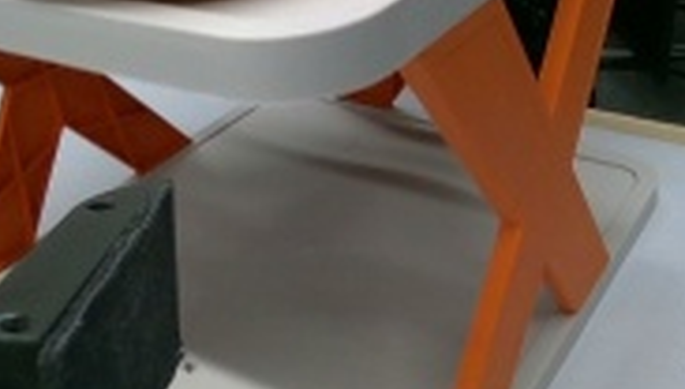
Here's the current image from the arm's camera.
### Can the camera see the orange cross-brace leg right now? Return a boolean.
True

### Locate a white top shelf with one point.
<316, 31>

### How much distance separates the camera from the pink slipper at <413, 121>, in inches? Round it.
No pink slipper in this image.

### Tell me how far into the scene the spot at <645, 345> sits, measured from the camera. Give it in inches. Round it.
Approx. 12 inches.

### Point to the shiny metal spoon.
Not in this picture.

